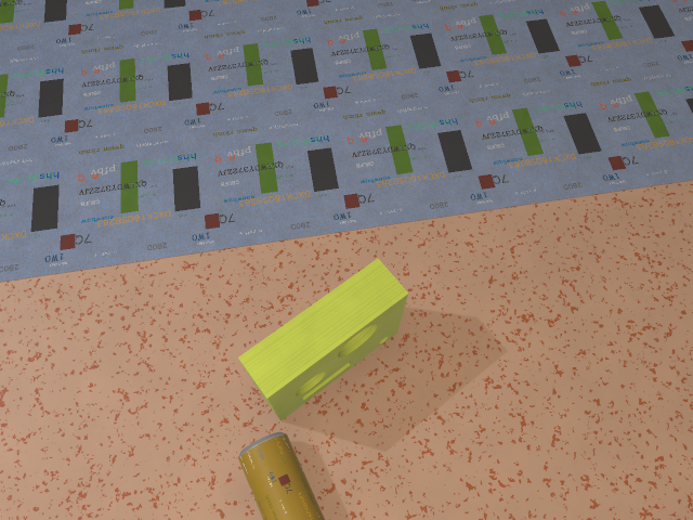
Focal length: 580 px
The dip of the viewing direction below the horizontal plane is 66 deg.
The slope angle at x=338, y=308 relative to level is 0 deg.
